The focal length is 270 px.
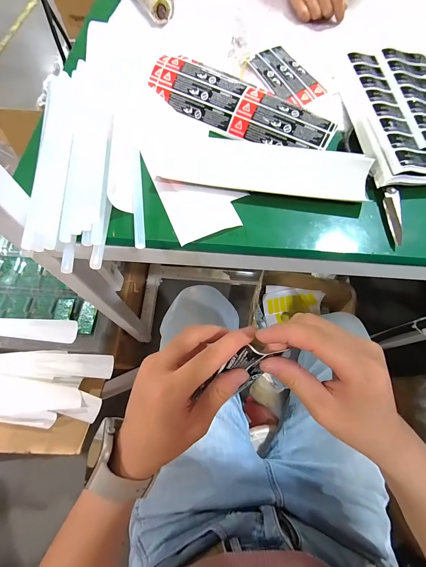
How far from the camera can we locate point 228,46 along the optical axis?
1.396 feet

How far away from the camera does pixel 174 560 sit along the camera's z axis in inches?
12.17

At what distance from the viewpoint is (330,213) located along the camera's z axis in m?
0.331

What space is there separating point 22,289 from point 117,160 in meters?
0.640

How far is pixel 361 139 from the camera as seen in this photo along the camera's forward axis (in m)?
0.356

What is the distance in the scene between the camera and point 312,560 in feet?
0.971

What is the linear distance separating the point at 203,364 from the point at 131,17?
2.022 feet

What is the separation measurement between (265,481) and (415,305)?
110.4 centimetres

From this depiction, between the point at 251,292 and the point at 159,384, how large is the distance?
38.93 inches

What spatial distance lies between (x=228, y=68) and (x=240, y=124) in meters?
0.124

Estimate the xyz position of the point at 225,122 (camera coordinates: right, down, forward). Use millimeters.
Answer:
(16, -218, 361)

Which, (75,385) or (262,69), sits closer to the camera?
(262,69)

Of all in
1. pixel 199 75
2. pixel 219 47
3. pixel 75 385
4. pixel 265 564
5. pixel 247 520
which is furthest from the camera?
pixel 75 385

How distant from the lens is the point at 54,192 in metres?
0.309

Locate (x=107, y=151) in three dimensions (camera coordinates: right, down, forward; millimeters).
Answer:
(-135, -169, 342)

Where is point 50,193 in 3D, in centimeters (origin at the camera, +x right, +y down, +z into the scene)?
(-18.7, -10.3, 30.7)

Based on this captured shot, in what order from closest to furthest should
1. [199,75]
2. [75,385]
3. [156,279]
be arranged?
[199,75], [75,385], [156,279]

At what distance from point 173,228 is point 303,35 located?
0.420 meters

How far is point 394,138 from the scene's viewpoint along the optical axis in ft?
1.072

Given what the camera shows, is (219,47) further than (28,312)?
No

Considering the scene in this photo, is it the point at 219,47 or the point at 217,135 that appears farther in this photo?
the point at 219,47

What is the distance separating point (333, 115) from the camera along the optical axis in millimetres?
378

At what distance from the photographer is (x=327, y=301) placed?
1045 mm
